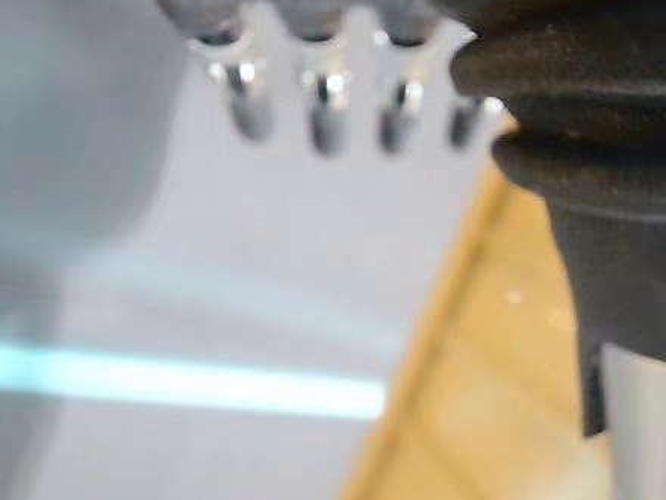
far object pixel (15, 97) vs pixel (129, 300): pixel (129, 300)
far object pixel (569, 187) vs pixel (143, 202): pixel (143, 202)
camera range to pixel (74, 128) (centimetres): 66.4
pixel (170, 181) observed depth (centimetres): 73.5
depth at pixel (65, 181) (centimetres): 68.2
